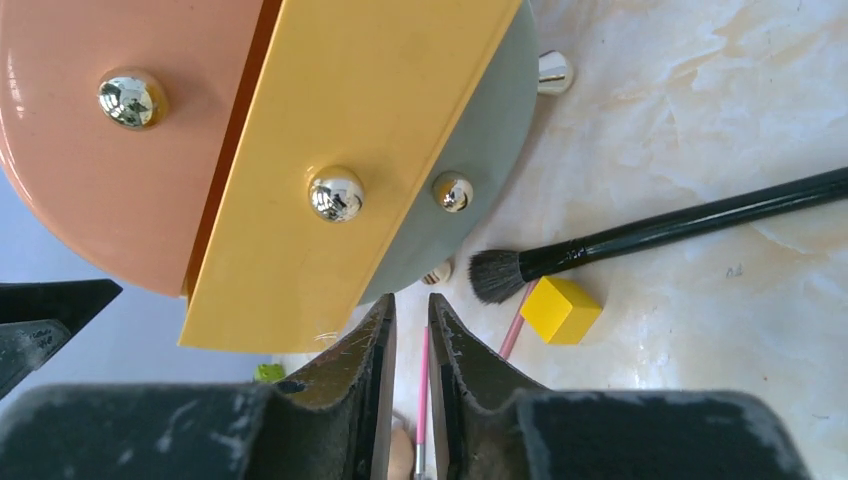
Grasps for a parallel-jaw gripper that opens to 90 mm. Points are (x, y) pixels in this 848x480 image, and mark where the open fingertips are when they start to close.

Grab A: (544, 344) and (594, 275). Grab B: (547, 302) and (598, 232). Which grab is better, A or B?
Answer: A

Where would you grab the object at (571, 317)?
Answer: [[540, 274], [607, 347]]

